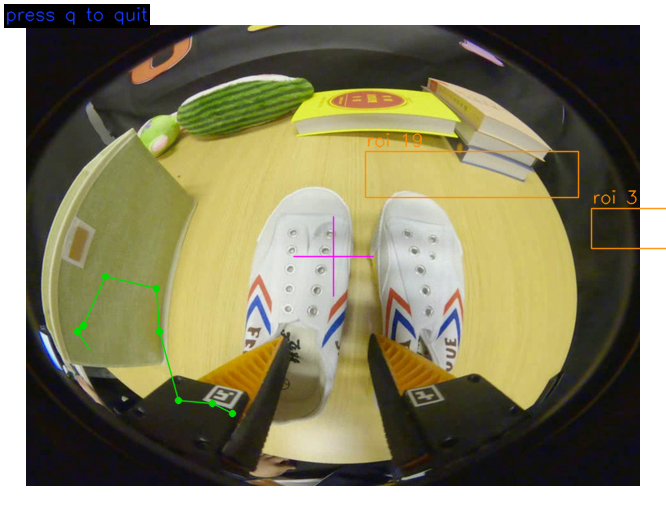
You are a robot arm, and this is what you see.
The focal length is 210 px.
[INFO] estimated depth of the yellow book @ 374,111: 0.248 metres
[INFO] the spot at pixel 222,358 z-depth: 0.166 metres
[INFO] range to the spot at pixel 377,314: 0.185 metres
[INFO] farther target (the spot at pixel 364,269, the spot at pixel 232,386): The spot at pixel 364,269
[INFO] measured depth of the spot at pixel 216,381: 0.075 metres
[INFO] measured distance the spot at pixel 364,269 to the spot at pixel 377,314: 0.053 metres
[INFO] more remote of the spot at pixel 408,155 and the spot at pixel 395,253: The spot at pixel 408,155
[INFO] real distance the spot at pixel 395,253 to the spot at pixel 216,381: 0.169 metres
